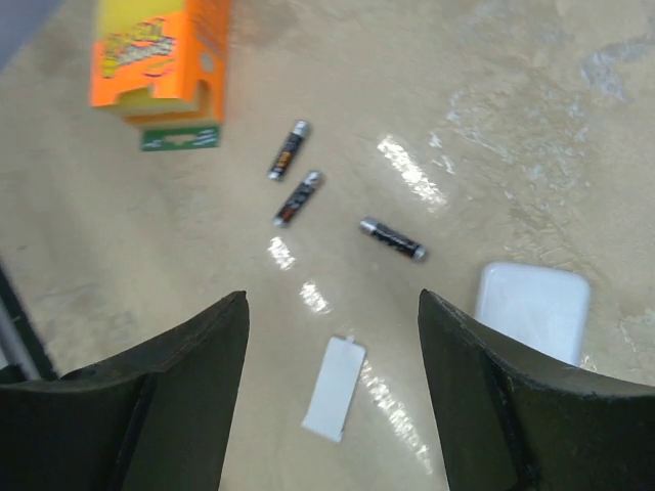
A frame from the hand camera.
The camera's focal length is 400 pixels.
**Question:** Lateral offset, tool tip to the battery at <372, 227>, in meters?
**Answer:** Approximately 0.023 meters to the right.

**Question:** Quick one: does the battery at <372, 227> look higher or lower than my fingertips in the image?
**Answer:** The battery at <372, 227> is higher in the image.

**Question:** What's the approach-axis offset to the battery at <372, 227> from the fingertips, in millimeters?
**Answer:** Around 86 millimeters forward.

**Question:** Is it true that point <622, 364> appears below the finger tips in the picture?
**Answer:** Yes.

